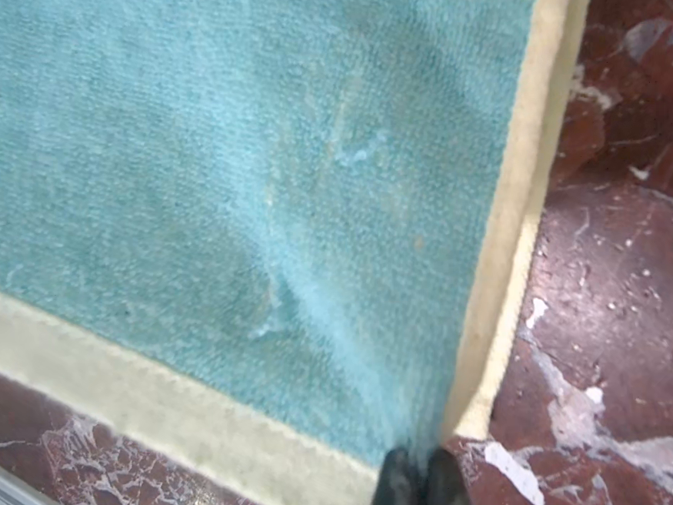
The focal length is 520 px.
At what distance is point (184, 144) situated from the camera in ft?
0.428

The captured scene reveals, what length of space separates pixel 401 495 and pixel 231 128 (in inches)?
3.22

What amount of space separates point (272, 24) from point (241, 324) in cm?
6.4

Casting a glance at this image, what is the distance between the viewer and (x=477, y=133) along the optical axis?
0.105 metres

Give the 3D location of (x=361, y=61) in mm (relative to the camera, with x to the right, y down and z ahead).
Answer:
(6, -40, 112)

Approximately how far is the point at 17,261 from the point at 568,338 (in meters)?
0.152

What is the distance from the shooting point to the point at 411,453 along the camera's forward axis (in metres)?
0.095

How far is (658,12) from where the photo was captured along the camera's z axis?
0.107 meters

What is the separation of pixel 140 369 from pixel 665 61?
0.462ft

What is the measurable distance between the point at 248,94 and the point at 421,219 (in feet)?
0.163

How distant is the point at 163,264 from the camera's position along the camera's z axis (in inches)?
5.21

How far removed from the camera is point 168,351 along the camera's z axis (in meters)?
0.130

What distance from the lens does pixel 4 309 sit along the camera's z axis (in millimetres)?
151

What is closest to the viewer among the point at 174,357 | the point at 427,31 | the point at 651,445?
the point at 427,31

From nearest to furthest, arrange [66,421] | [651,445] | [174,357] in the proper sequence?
[174,357]
[651,445]
[66,421]

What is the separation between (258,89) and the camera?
12.1 cm

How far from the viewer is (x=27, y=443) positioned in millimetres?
335

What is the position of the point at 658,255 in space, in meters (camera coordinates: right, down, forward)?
(0.086, 0.001, 0.129)

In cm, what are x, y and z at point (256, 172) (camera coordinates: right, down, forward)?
(-1.8, -1.8, 12.3)

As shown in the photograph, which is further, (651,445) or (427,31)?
(651,445)

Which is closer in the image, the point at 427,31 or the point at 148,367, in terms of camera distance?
the point at 427,31

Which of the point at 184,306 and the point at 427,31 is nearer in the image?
the point at 427,31

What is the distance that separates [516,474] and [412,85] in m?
0.133
